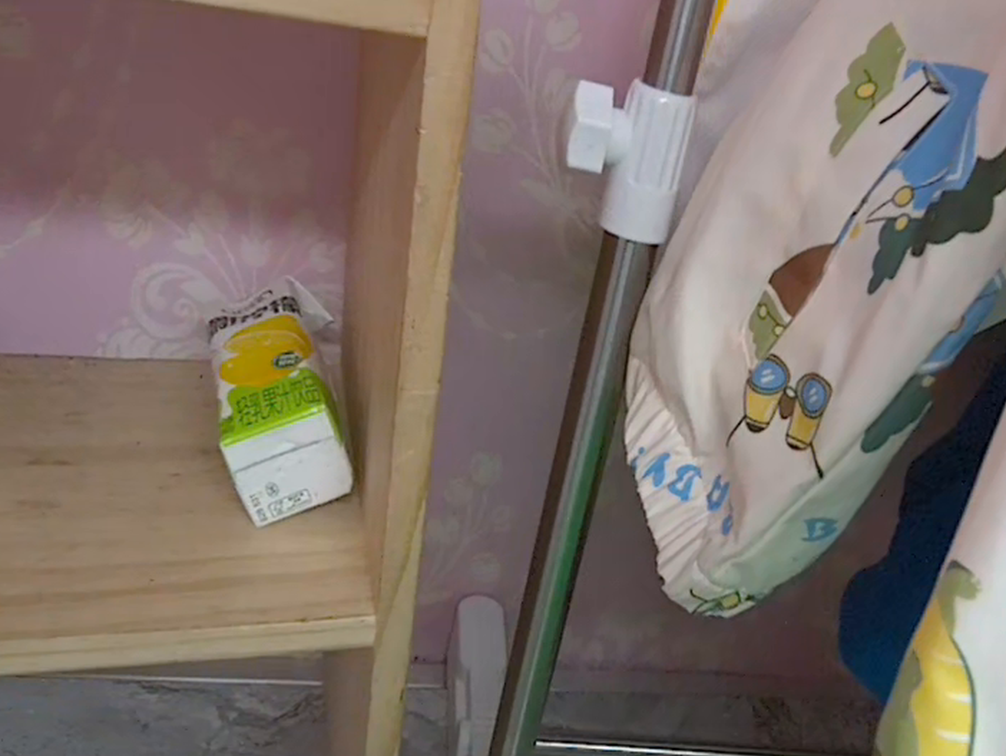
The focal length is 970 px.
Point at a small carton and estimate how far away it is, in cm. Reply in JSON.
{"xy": [285, 456], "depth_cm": 39.0}
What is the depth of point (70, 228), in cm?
50.8
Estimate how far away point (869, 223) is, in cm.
30.6
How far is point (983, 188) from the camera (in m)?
0.281
